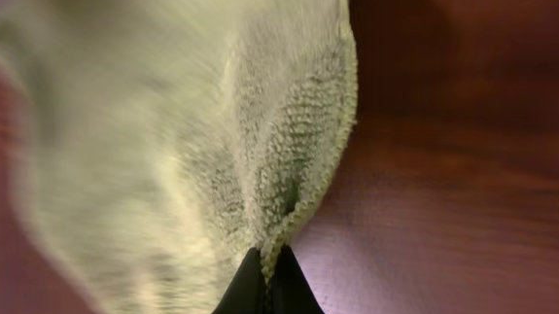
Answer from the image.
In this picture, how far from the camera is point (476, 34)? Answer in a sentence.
It's roughly 6.1 inches from the lens.
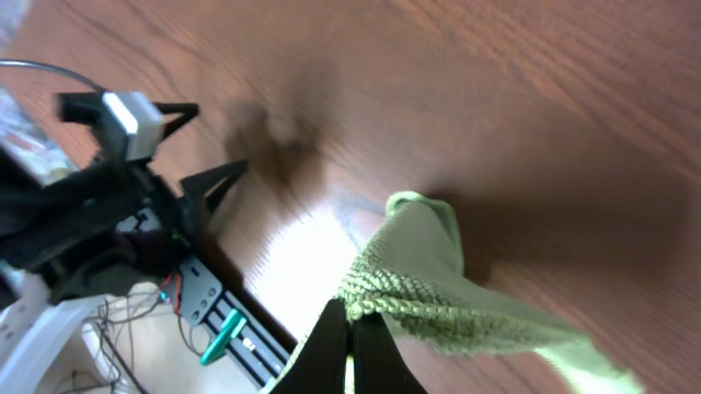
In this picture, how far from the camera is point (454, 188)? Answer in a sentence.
It's roughly 14.8 inches from the lens.
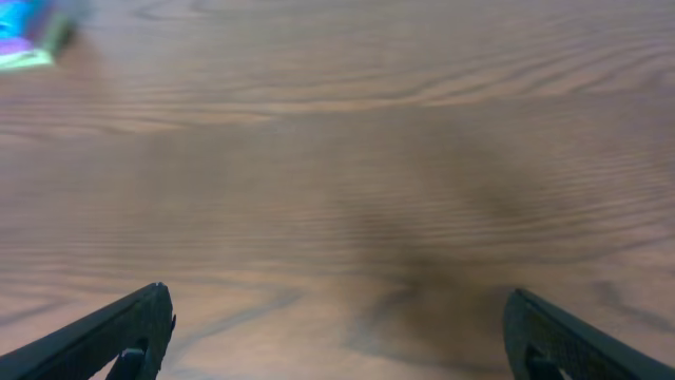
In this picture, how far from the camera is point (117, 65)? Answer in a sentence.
It's roughly 17.3 inches from the lens.
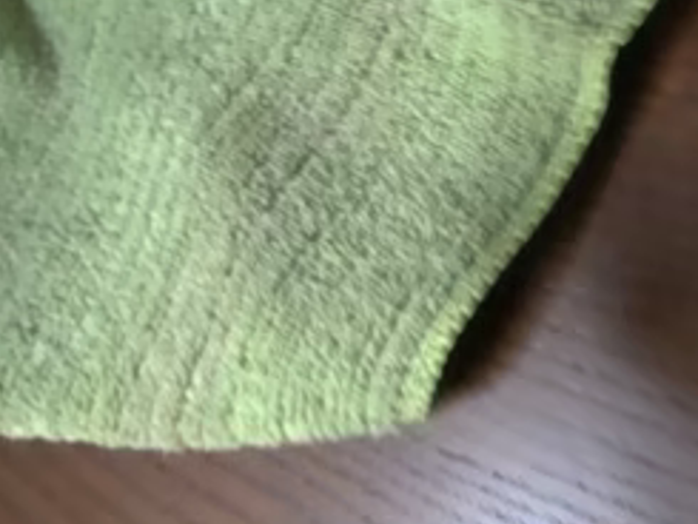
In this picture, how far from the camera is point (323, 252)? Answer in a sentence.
It's roughly 6.5 inches from the lens.
